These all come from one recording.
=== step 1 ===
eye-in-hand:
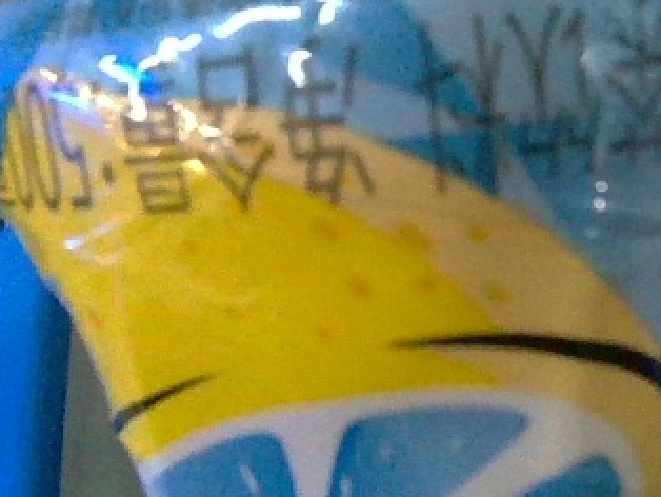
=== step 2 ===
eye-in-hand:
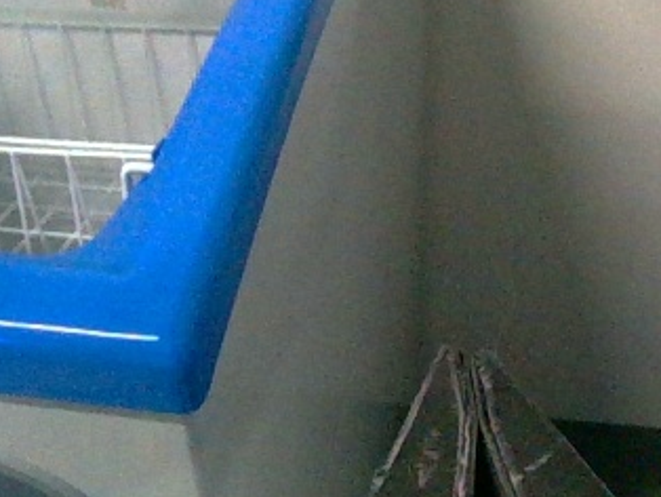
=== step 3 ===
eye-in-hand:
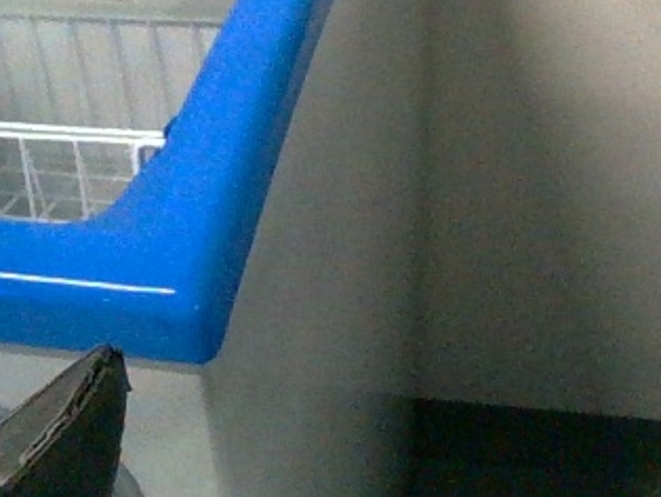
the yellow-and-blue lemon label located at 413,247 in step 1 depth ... 0.056 m
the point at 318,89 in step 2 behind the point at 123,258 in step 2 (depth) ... 0.104 m
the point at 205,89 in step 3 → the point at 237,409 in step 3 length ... 0.104 m
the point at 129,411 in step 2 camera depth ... 0.216 m
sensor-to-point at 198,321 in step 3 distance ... 0.217 m
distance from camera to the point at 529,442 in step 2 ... 0.080 m
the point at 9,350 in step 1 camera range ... 0.303 m
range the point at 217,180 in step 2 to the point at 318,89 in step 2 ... 0.099 m
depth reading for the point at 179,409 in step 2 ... 0.209 m
